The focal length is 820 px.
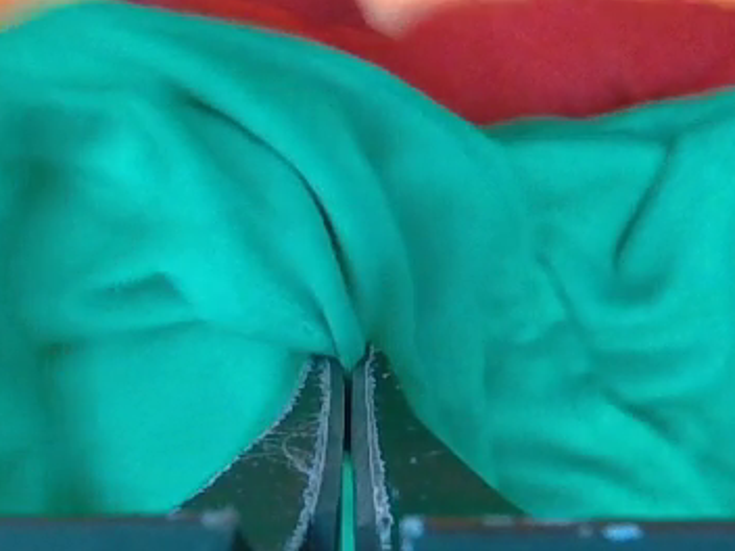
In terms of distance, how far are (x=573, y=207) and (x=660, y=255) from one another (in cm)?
2.0

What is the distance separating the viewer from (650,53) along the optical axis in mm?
194

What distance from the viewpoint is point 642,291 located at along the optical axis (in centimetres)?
16.5

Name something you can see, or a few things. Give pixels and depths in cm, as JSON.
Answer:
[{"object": "dark maroon t-shirt", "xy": [637, 46], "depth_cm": 19.5}, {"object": "bright green t-shirt", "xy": [596, 276], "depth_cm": 16.6}]

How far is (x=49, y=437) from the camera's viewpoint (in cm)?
16.4

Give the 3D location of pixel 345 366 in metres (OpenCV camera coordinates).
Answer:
(-0.004, 0.015, 0.135)

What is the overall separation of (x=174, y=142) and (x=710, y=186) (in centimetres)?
10.9

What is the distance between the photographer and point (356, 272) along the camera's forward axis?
0.152m

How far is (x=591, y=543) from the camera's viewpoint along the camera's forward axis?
0.034 m

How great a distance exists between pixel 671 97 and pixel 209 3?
11.5 centimetres

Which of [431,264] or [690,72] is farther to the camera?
[690,72]

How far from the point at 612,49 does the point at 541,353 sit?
8.2cm

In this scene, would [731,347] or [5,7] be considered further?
[5,7]

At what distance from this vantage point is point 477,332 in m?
0.158

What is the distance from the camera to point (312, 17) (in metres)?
0.213

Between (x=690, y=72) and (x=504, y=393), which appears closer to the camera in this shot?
(x=504, y=393)

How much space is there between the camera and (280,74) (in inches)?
6.52

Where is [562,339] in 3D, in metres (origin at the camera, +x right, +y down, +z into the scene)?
(0.039, 0.013, 0.162)
